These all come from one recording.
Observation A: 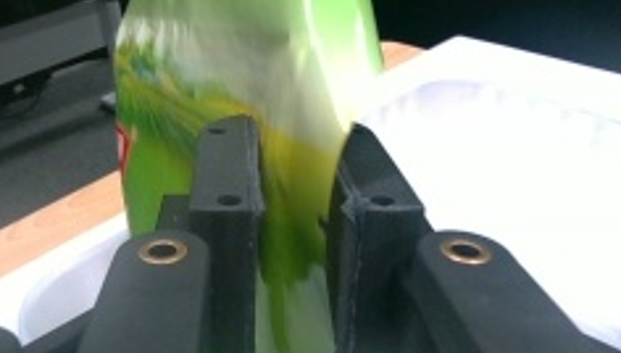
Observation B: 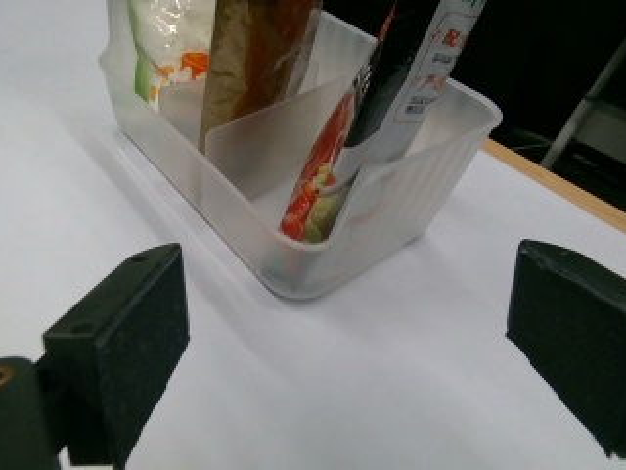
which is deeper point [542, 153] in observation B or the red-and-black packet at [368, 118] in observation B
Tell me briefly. Point [542, 153] in observation B, it's more distant.
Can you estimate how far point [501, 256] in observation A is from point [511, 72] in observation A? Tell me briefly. 484 mm
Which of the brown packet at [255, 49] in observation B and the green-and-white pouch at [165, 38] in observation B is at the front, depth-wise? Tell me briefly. Looks like the brown packet.
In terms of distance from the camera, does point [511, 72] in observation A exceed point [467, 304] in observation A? Yes.
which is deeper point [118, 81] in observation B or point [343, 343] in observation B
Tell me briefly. Looks like point [118, 81] in observation B.
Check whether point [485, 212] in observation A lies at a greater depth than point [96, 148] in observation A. No.
